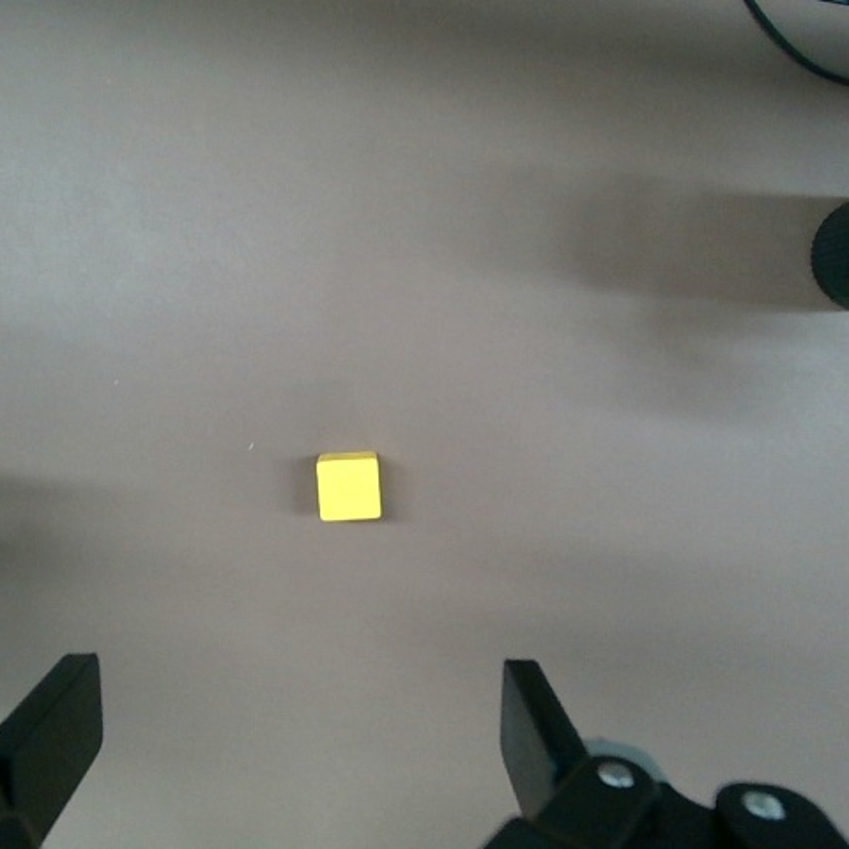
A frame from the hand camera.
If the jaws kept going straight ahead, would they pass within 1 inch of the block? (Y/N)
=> N
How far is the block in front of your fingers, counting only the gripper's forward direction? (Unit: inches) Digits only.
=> 15.5
